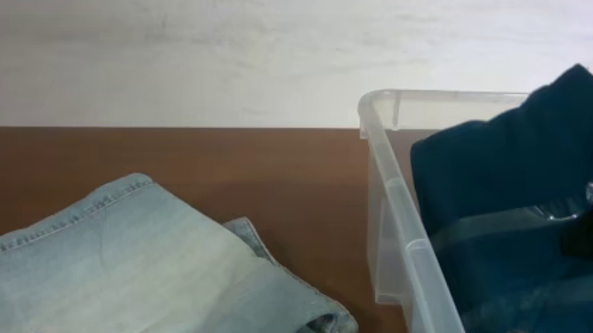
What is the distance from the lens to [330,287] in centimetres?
35.0

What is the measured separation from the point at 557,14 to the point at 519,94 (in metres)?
0.288

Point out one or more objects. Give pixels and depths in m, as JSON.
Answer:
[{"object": "sweater", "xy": [534, 181], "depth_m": 0.255}]

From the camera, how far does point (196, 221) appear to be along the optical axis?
344mm

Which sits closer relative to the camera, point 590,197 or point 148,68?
point 590,197

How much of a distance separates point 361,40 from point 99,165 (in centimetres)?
34.7

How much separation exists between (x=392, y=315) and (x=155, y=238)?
0.183 metres

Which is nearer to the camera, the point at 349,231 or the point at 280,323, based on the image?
the point at 280,323

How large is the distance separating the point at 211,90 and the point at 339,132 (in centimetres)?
17.5

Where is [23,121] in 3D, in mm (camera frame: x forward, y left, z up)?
(605, 369, 61)

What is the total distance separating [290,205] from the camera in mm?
449

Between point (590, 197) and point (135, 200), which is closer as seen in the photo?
point (590, 197)

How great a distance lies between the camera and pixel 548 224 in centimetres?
24.9

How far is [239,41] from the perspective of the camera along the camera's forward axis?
22.41 inches

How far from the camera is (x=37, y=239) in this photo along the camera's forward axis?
31.7cm

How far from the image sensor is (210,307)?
0.286 metres

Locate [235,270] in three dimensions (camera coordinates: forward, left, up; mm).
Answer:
(306, 42, -71)

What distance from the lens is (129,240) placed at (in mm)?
329
